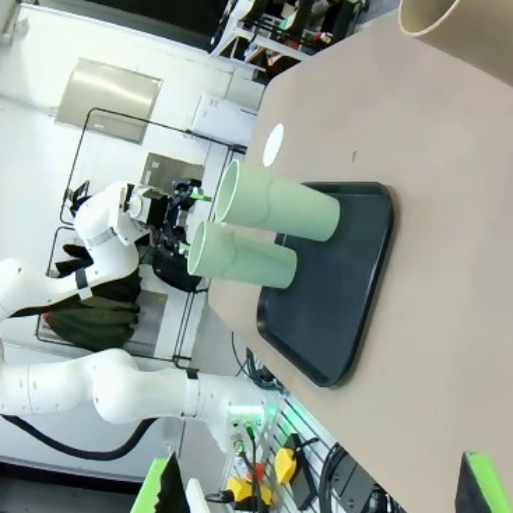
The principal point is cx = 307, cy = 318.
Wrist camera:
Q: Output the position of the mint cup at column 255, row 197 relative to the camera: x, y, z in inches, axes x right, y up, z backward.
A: (-2.7, 6.4, -24.7)
